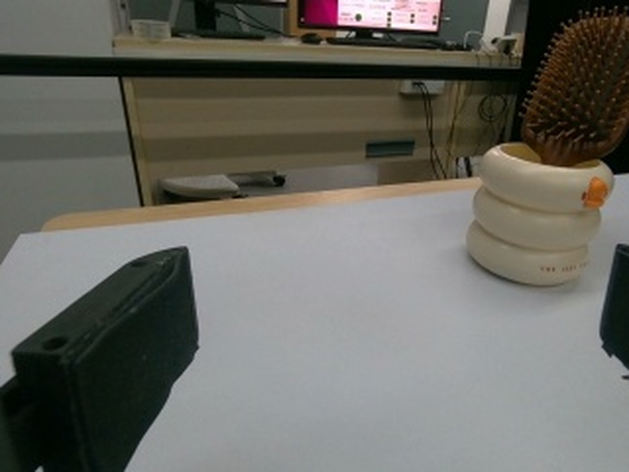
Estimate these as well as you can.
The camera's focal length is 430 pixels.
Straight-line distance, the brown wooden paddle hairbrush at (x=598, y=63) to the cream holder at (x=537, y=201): 12.7 cm.
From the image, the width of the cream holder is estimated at 9.6 cm.
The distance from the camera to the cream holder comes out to 31.8 cm.
